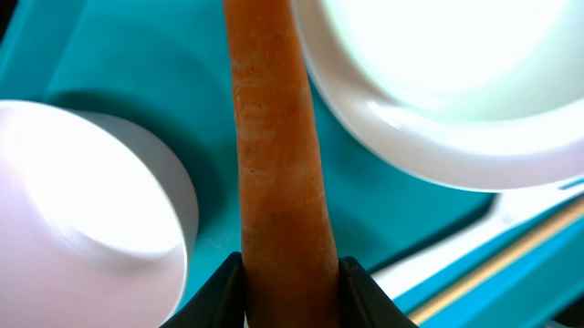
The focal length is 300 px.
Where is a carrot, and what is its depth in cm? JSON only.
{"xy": [290, 261], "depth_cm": 8.0}
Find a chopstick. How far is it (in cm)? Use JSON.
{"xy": [567, 217], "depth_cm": 15.4}
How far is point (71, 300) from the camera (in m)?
0.16
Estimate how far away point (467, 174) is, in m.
0.14
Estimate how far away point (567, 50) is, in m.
0.13
